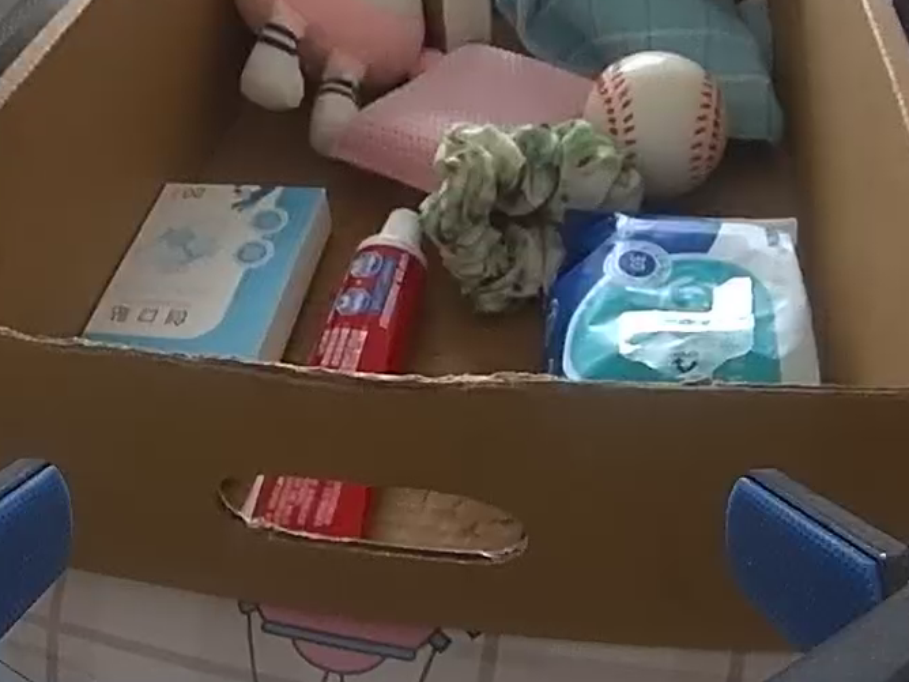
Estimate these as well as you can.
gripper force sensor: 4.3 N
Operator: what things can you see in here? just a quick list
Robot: baseball, scrunchie, red tube, wipes pack, small blue and white box, pink toy, pink and teal cloths, cardboard box
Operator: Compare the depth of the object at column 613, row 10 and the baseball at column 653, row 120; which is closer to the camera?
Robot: the baseball
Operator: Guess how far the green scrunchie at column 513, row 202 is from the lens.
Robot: 362 millimeters
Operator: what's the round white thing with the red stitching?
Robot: it looks like a baseball.
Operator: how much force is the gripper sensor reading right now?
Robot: the gripper force sensor reads 4.3 N.
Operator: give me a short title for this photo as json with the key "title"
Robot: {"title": "odds and ends in a cardboard box"}
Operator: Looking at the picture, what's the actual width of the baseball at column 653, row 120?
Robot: 56 millimeters
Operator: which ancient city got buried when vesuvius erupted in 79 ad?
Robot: pompeii (herculaneum too)
